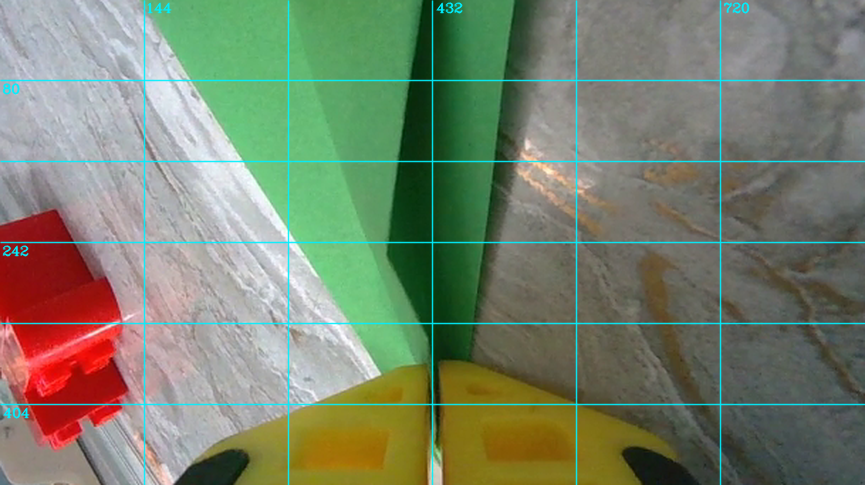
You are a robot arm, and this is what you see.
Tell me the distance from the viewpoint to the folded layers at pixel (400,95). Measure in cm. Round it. Looks like 8 centimetres.
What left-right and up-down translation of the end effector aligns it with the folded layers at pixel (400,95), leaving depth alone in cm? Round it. Slide 1 centimetre to the left and 5 centimetres up.
